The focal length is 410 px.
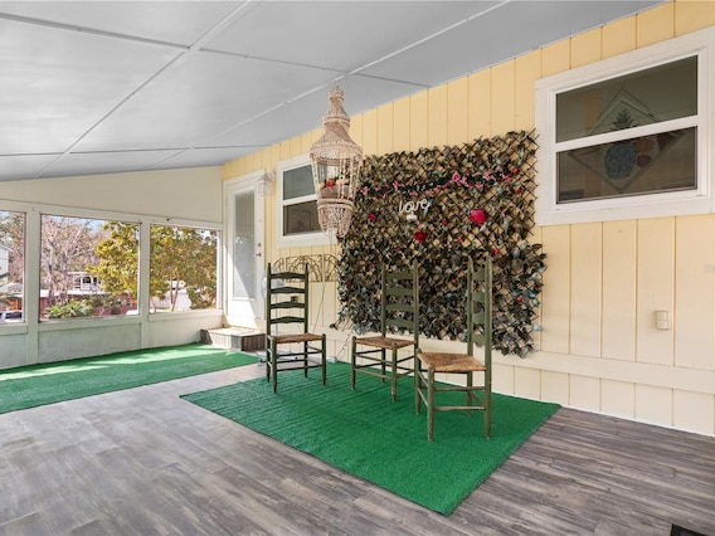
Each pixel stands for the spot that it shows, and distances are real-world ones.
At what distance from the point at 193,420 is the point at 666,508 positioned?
117 inches

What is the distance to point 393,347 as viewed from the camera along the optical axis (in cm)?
360

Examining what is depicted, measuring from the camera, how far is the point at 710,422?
289 centimetres

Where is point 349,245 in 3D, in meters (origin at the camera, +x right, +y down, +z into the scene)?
(-0.10, -0.26, 4.92)

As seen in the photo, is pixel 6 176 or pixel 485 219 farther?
pixel 6 176

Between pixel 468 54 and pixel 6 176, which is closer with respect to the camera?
pixel 468 54

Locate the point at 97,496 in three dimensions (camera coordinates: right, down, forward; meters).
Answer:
(-1.34, 1.17, 2.07)

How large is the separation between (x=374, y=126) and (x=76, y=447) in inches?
163

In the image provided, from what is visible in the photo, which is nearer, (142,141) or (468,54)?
(468,54)

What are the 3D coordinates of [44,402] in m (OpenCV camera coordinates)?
(-2.76, 1.18, 3.53)

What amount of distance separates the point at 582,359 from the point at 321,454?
88.8 inches

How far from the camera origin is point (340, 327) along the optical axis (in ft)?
16.9

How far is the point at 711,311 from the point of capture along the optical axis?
2.88 metres

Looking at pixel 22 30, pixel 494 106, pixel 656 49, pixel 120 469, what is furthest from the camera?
pixel 494 106

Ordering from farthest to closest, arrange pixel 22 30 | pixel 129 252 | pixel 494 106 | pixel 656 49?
1. pixel 129 252
2. pixel 494 106
3. pixel 656 49
4. pixel 22 30

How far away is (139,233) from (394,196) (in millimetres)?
3929

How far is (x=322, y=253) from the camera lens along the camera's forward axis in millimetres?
5364

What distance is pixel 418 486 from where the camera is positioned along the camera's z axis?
214 cm

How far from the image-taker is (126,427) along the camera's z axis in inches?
118

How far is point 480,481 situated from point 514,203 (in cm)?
235

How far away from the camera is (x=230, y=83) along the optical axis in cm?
342

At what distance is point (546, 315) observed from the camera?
358cm

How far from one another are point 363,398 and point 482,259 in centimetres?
166
